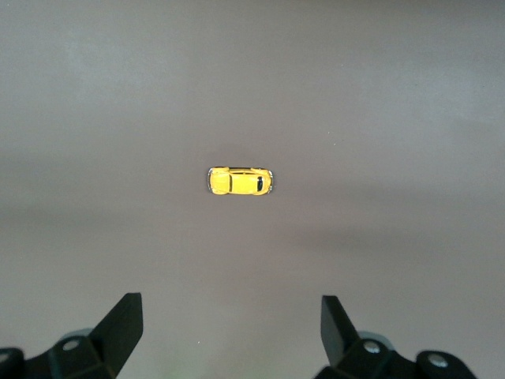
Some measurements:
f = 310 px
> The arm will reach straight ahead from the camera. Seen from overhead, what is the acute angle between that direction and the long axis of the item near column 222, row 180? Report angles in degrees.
90
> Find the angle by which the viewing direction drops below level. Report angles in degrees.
77
